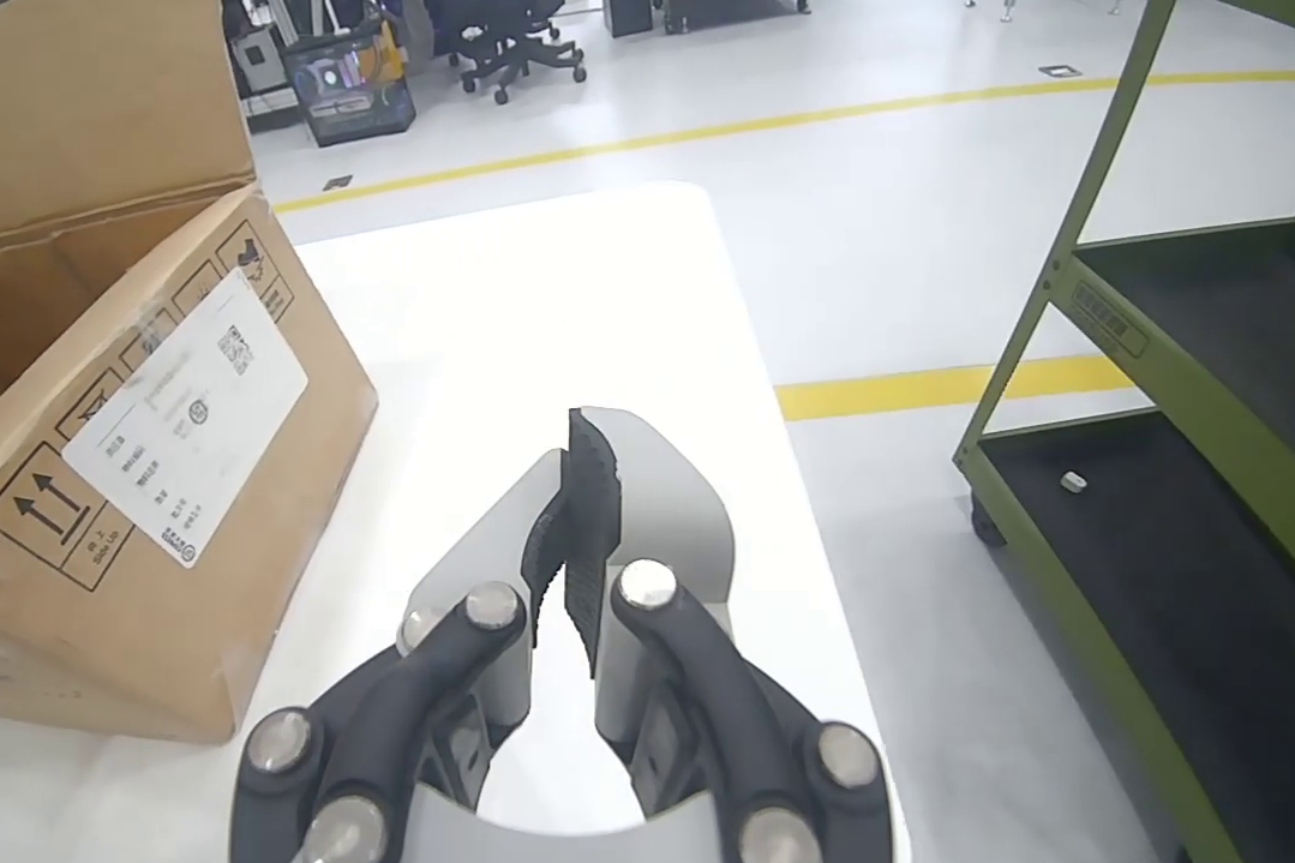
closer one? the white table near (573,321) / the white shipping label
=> The white shipping label.
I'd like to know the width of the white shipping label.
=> Approximately 7.0 cm.
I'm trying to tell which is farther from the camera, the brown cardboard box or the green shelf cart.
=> The green shelf cart.
